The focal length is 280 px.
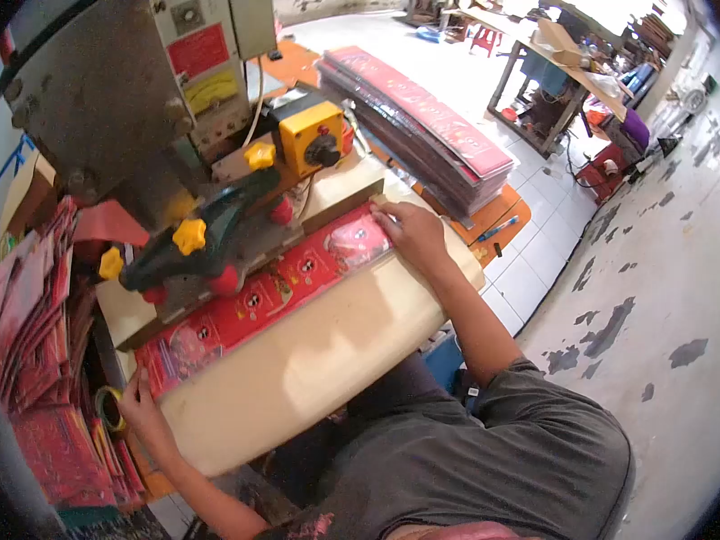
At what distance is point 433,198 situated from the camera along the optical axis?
531 millimetres

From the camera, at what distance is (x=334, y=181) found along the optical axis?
1.728 ft

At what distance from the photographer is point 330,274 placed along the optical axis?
447 mm

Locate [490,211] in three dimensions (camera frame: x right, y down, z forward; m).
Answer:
(0.278, -0.123, 0.536)

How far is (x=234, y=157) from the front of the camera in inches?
13.12

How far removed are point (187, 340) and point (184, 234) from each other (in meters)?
0.252

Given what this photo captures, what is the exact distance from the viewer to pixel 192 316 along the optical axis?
406 mm

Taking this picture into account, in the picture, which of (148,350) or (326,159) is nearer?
(326,159)

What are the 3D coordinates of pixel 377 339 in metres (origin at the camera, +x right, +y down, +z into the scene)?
(0.027, 0.107, 0.420)

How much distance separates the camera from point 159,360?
37.1 cm

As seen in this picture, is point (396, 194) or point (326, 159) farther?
point (396, 194)

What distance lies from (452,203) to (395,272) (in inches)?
7.88

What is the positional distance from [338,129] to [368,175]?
0.235m

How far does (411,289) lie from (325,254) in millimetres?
156

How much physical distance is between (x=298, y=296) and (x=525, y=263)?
4.938ft

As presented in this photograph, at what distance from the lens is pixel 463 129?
0.456 meters

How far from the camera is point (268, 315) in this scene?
0.416 m

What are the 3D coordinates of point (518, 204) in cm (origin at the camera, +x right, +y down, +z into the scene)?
(36.6, -15.0, 55.3)

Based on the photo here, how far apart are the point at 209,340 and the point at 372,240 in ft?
1.063

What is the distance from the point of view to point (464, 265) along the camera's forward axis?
0.475m
